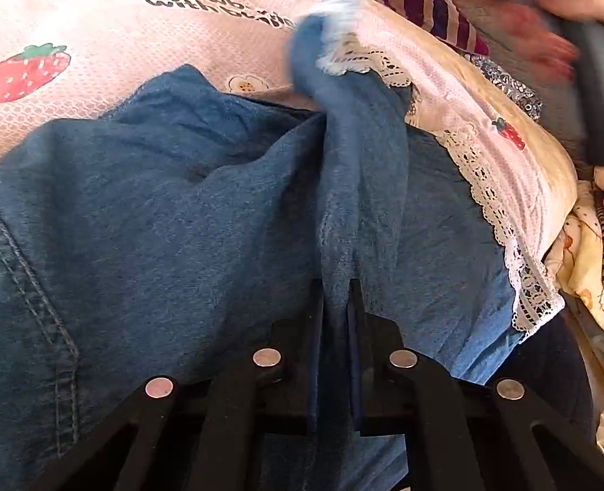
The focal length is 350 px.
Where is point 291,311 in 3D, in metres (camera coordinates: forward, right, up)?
(0.123, -0.004, -0.024)

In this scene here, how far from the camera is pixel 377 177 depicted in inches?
6.24

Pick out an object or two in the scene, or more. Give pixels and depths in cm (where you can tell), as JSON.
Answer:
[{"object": "leg", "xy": [333, 19]}, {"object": "pants", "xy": [137, 210], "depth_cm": 11.5}]

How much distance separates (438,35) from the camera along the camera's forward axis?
0.869 m

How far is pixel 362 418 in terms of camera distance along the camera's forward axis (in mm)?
68

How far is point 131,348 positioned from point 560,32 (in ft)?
0.703

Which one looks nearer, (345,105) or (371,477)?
(371,477)

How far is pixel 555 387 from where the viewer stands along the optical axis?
205 mm

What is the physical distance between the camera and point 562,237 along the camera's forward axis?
614 millimetres

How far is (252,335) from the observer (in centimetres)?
11.6

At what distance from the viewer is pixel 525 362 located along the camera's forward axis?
0.717 feet

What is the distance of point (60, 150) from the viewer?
10.2 cm

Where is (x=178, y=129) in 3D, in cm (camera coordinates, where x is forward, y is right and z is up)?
(14.4, -5.7, 5.1)

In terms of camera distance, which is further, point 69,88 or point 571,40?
point 69,88

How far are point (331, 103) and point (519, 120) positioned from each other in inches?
26.23

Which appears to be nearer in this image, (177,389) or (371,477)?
(177,389)

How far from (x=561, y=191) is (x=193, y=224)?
2.061 ft

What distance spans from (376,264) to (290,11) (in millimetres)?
373
